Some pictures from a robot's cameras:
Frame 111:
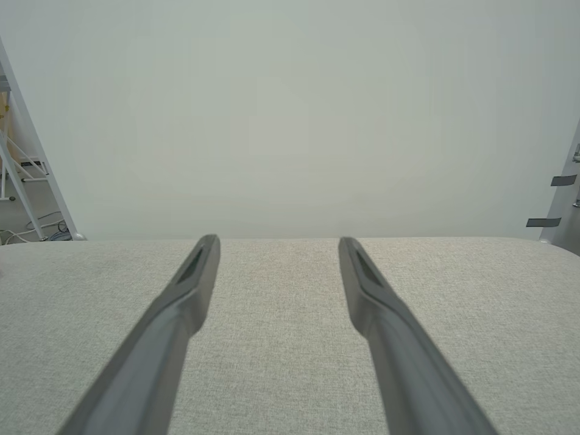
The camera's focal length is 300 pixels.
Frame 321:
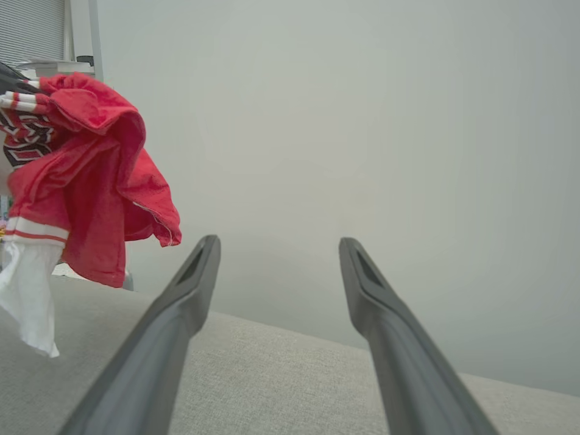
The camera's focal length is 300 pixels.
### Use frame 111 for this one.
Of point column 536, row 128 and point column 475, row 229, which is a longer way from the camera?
point column 475, row 229

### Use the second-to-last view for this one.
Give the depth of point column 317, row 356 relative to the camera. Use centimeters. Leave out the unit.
27.6

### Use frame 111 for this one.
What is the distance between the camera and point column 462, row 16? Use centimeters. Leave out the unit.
51.2

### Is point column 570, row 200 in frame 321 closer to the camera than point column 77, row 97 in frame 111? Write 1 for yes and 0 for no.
1

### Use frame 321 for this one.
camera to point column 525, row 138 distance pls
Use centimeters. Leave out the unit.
44.1

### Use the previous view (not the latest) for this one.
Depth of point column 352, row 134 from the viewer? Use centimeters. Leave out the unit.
62.3

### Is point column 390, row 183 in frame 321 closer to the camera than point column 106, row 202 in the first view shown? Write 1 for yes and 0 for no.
1

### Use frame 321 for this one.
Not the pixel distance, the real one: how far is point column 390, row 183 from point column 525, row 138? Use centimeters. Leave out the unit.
19.2

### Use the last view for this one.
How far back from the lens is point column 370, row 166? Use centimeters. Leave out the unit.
51.8

